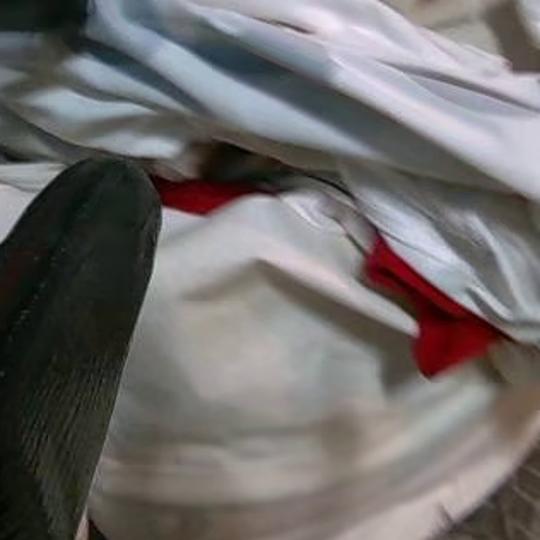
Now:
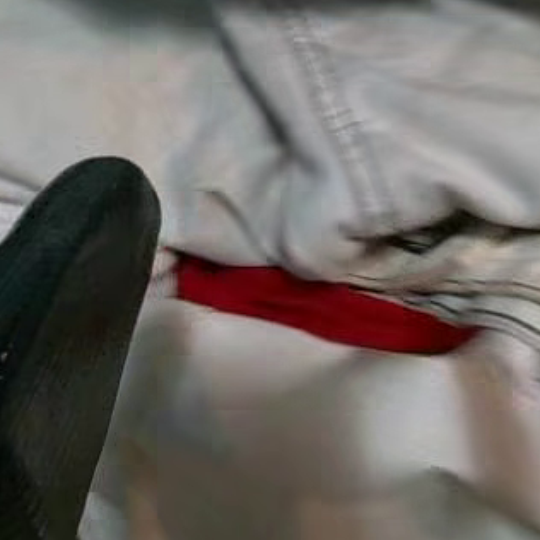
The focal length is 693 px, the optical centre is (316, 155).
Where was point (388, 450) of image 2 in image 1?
[225, 261]
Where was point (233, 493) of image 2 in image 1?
hidden
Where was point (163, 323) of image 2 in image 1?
hidden
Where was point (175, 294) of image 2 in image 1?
hidden
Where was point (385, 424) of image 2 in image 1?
[222, 245]
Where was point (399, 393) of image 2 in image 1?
[229, 224]
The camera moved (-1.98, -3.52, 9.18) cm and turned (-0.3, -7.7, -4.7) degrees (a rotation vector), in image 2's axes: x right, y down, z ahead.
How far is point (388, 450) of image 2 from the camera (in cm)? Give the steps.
In image 1: (225, 261)
Lens distortion: small
Corrected for the turn = (225, 261) rotated by (0.3, 7.7, 4.7) degrees = (310, 252)
Shift in y = 252 - 450 = -198 px
Pixels from centre = 252 - 155 = 97 px
Depth = (focal length × move down - pixels from centre × move ahead) / shift = (693 × (-3.52) - 97 × 9.18) / (-198) = (-2439.36 - 890.46) / (-198) = -3329.82 / (-198) = 16.8 cm
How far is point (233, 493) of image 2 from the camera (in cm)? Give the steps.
In image 1: hidden, so can't triangulate
Depth by eye ≈ 18.6 cm
